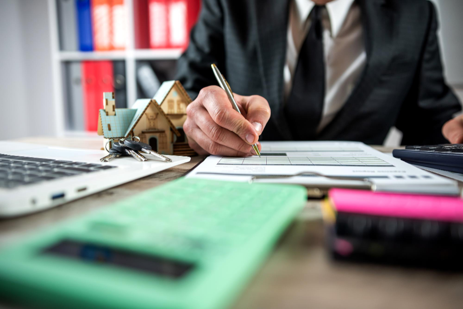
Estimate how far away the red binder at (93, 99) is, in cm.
172.4
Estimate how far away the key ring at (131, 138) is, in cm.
57.3
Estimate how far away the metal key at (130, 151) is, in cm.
50.2
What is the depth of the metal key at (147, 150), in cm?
49.1
